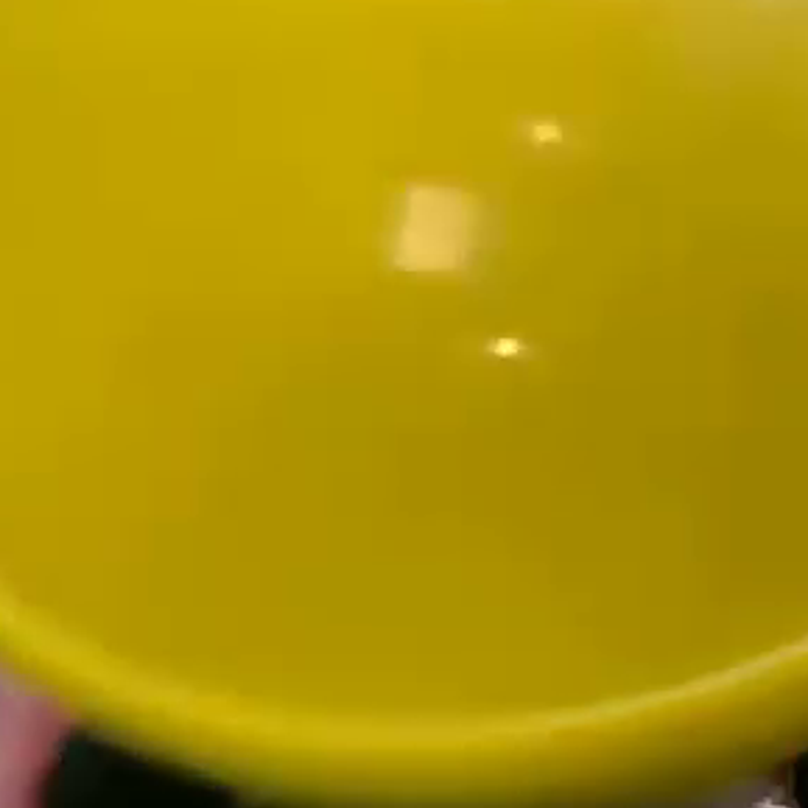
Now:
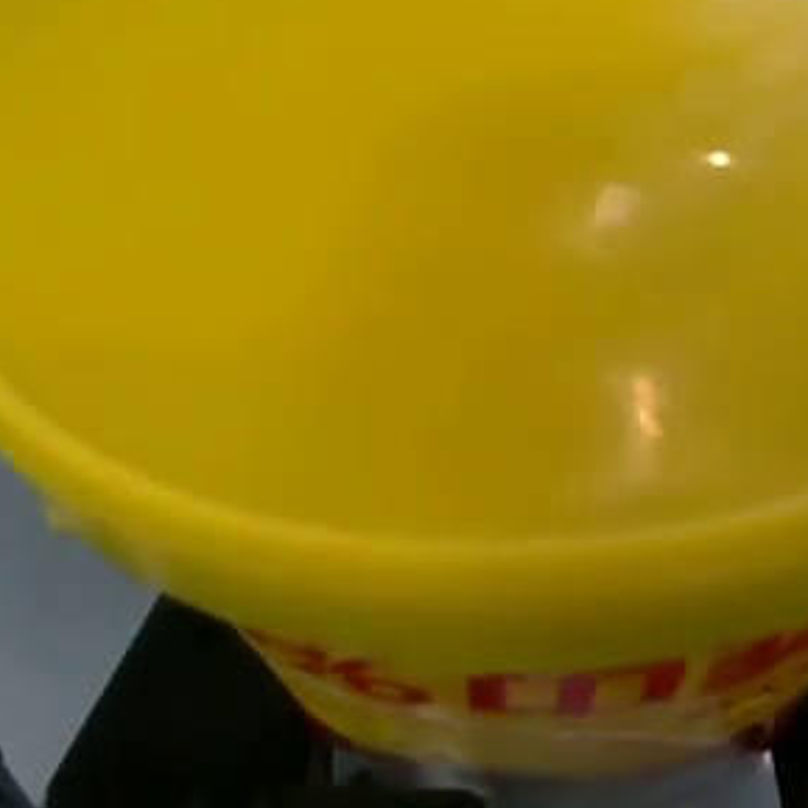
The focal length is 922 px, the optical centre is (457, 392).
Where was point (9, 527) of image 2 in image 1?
out of view
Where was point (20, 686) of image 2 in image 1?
out of view
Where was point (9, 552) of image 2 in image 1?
out of view
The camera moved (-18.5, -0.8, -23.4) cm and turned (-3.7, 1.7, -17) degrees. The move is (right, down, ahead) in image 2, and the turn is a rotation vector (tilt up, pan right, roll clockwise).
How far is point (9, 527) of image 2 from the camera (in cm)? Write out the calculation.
Match in image 1: out of view, so can't triangulate
Estimated depth ≈ 128.9 cm
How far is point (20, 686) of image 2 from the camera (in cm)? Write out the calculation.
Match in image 1: out of view, so can't triangulate
Estimated depth ≈ 117.6 cm
